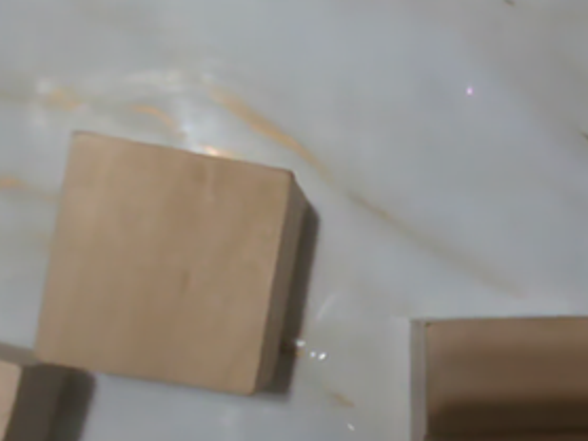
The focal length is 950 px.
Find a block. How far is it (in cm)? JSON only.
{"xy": [175, 237], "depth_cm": 24.7}
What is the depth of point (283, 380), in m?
0.308
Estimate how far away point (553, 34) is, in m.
0.314
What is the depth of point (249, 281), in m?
0.248
